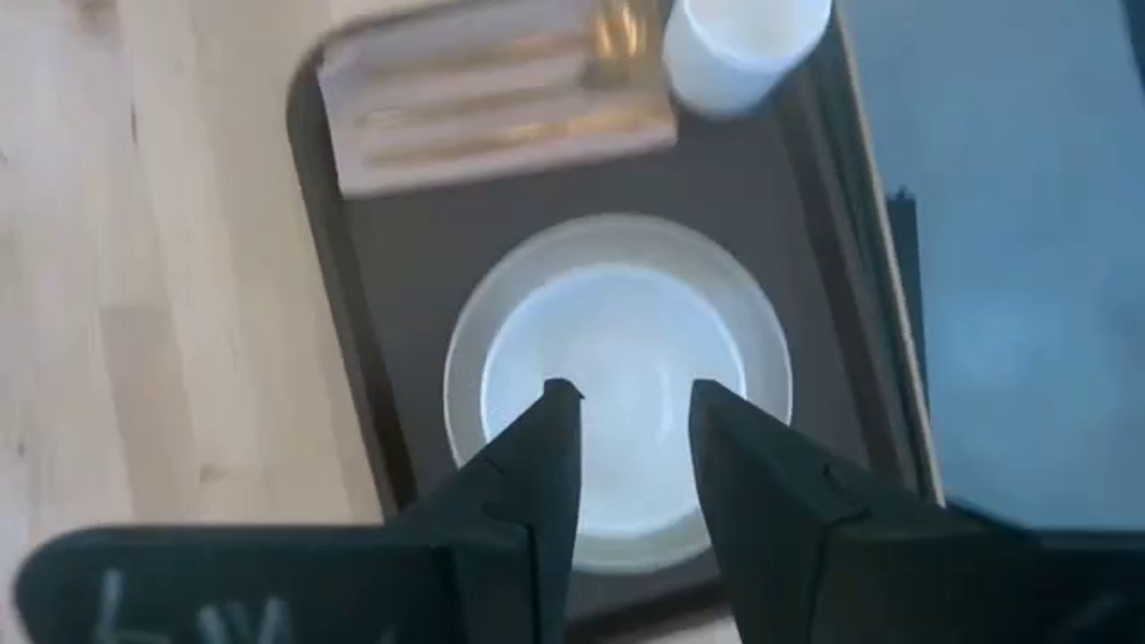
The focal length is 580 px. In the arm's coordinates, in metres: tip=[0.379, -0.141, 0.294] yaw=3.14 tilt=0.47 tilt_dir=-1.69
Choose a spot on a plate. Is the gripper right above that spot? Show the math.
Plate: at (618, 306)
Spot straight below the gripper: (559, 394)
Gap right in the image ≈ 0.034 m
Gap up in the image ≈ 0.054 m
Image right, in the arm's axes = (cos(yaw), sin(yaw)) = (cos(3.14), sin(3.14)) = (-1.000, 0.002)
Image up, in the arm's axes = (-sin(yaw), cos(yaw)) = (-0.002, -1.000)
Move = gap right × image right + gap up × image up = 0.034 × (-1.000, 0.002) + 0.054 × (-0.002, -1.000) = (-0.034, -0.054) m
Target = tip + move = (0.379, -0.141) + (-0.034, -0.054) = (0.345, -0.195) m
Length of the move = √((-0.034)² + (-0.054)²) = 0.064 m
Lined up (within 0.02 m)? 0.064 ≥ 0.02, so no
